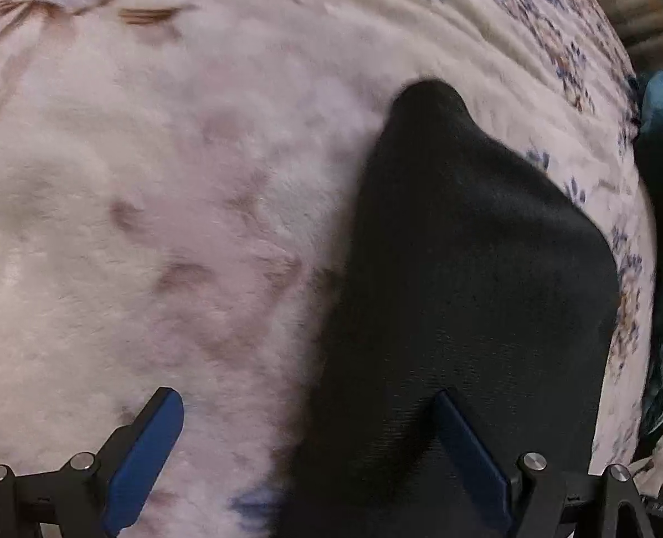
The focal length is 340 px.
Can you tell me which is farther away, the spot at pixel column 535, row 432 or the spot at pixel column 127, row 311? the spot at pixel column 535, row 432
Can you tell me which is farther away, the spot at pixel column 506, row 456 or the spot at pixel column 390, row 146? the spot at pixel column 390, row 146
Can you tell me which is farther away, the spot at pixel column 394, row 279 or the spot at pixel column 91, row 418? the spot at pixel column 394, row 279
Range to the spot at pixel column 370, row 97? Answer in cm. 14.4 centimeters
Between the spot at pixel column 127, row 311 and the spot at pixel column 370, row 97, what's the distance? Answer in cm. 13.5 centimeters
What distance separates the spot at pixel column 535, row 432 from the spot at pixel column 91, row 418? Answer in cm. 19.3 centimeters
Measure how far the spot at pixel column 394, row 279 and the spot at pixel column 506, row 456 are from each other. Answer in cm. 7.1 centimeters
